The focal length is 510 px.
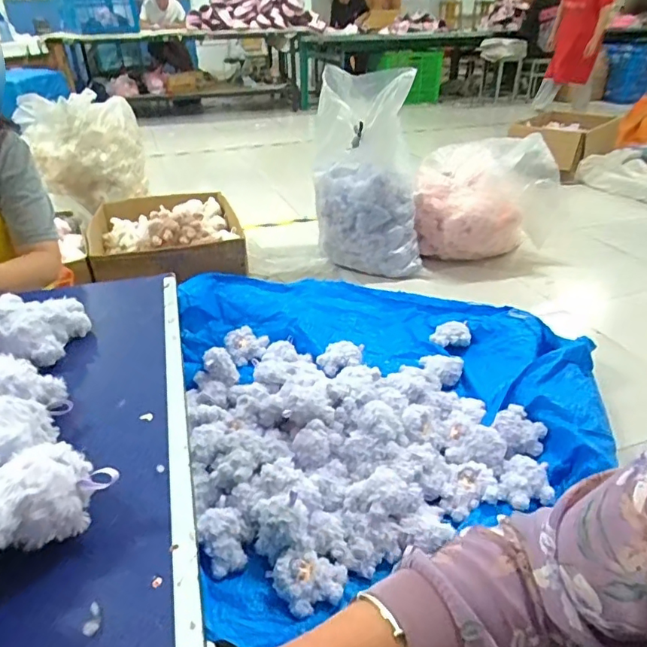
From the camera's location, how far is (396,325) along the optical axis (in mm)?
1680

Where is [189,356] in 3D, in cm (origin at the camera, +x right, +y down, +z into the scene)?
(-37.5, 9.3, 141.1)

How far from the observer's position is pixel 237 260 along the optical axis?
5.215ft

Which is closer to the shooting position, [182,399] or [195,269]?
[182,399]

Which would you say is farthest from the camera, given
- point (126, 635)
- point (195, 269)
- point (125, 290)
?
point (195, 269)

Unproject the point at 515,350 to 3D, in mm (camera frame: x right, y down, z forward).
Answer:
(548, 78, 1439)

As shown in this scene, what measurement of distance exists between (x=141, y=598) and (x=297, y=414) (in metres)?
0.77

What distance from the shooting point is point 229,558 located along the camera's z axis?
96.5 cm

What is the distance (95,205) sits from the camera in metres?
1.96

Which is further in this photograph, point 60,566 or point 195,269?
point 195,269

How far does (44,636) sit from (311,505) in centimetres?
70.1

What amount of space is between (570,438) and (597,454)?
65 millimetres

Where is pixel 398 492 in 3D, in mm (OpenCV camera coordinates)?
(151, 341, 1022)

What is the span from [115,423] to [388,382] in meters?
0.86

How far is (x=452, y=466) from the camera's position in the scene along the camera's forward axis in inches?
44.77

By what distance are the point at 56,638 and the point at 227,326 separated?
122.5 centimetres

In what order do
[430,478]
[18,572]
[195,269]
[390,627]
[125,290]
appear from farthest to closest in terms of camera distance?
[195,269], [430,478], [125,290], [18,572], [390,627]

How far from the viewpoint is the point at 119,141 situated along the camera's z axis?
6.384 feet

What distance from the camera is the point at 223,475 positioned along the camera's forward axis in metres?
1.06

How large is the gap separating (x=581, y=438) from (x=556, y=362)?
0.832 feet

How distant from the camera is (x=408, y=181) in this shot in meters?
1.99

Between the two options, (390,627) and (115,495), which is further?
(115,495)

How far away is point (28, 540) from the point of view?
0.40 meters
